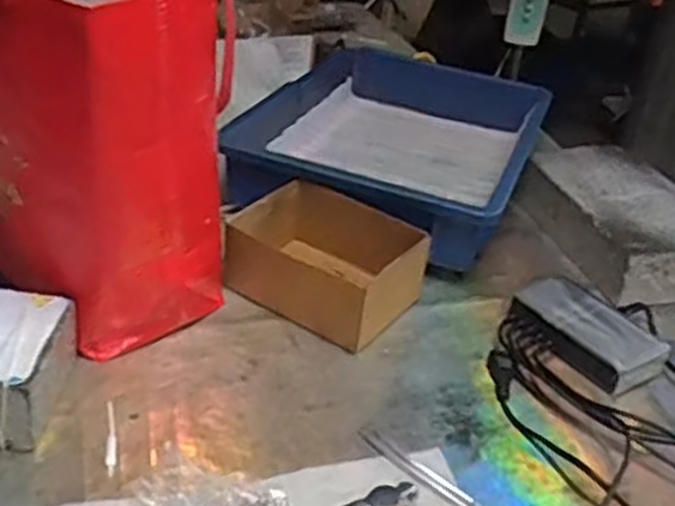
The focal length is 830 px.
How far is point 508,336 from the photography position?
71.1 cm

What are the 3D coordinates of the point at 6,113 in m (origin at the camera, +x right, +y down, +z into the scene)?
(-0.222, -0.094, 0.565)

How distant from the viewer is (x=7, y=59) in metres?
0.536

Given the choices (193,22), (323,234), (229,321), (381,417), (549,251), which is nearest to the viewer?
(193,22)

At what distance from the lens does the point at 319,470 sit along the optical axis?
1.899 ft

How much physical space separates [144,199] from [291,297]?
16.7cm

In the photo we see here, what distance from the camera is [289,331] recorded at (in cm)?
71.0

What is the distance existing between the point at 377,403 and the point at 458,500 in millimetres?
108

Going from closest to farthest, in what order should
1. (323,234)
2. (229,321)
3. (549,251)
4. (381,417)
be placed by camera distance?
(381,417) < (229,321) < (323,234) < (549,251)

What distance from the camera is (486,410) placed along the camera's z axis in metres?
0.655

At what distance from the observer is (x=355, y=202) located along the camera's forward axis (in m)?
0.752

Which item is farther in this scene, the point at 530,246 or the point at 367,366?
the point at 530,246

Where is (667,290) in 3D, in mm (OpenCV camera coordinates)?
(316, 36, 795)

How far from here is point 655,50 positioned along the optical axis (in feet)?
5.078

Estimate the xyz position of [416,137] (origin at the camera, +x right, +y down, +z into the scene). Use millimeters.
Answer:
(96, -141, 1016)

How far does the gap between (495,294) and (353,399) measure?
191 mm

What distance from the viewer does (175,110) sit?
57.8cm

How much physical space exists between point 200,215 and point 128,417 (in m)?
0.163

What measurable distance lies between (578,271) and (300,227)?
28.3 cm

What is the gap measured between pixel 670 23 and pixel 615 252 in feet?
2.841

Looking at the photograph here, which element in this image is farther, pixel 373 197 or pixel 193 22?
pixel 373 197

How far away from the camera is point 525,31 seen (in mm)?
1409

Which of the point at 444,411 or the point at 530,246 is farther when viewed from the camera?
the point at 530,246
